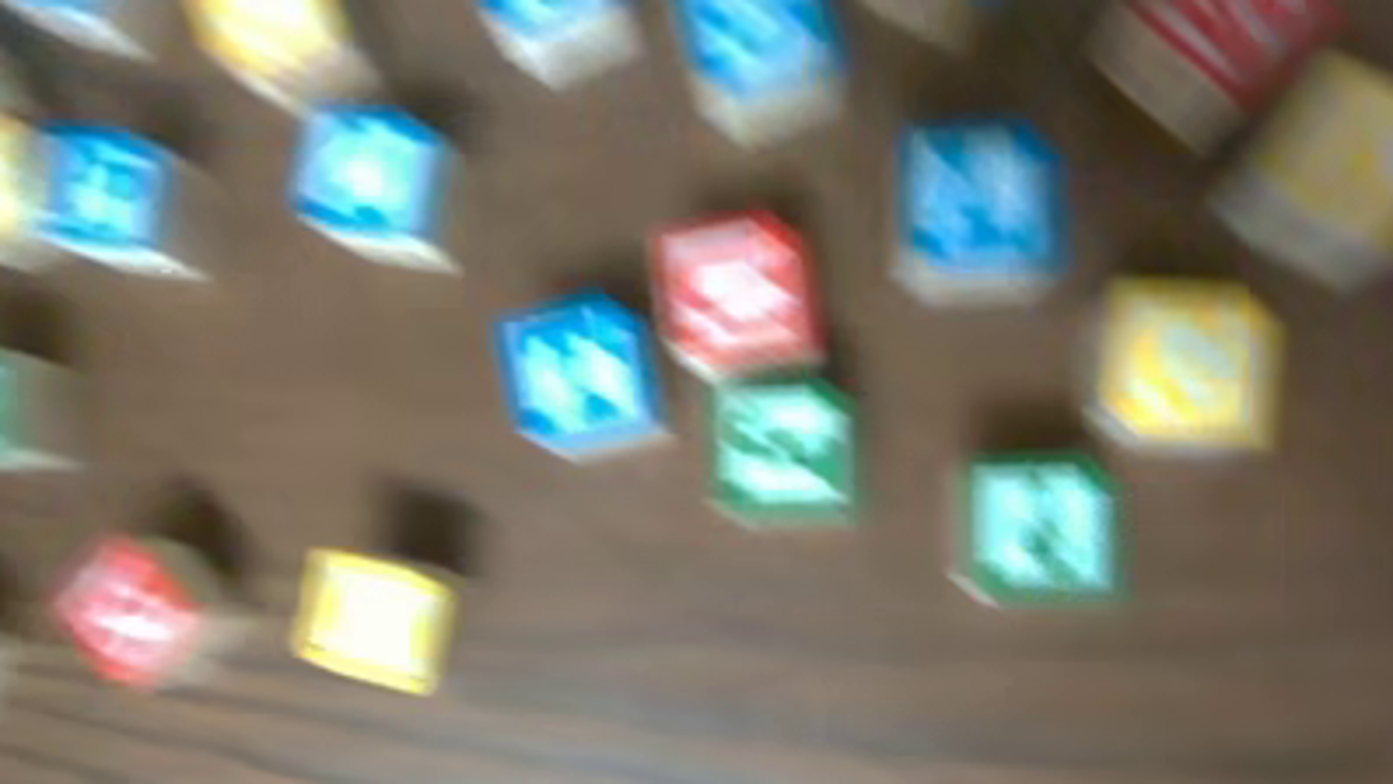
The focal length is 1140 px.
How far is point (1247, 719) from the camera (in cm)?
28.0
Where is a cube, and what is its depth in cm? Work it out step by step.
Pixel: (754, 15)
Edges: (688, 60), (833, 21)
Span in the image = sqrt((833 - 688)**2 + (60 - 21)**2) = 150 px
Real span ~ 3.5 cm
Depth = focal length * real span / span in the image = 1140 * 3.5 / 150 = 26.6 cm
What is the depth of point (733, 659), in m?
0.304
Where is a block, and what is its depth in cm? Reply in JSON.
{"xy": [1352, 176], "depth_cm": 24.8}
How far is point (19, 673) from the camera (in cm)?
34.7
